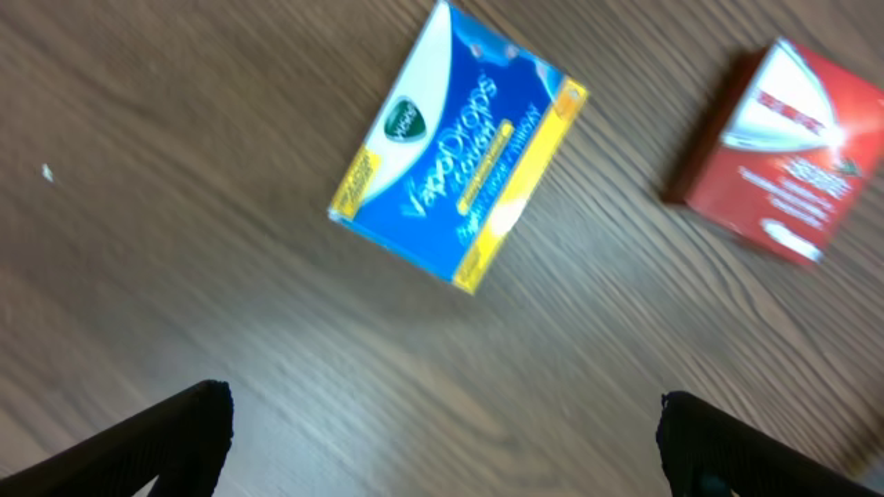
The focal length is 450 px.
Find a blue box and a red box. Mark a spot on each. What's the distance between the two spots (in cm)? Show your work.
Blue box: at (479, 109), depth: about 20.7 cm
Red box: at (781, 167), depth: about 21.3 cm
Gap in the image plane: about 14.8 cm
Depth gap = 21.3 - 20.7 = 0.6 cm
Straight-line distance = sqrt(gap in the image plane^2 + depth gap^2) = sqrt(14.8^2 + 0.6^2) = 14.8 cm
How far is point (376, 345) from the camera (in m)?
0.252
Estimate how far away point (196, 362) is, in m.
0.252
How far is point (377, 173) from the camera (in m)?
0.211
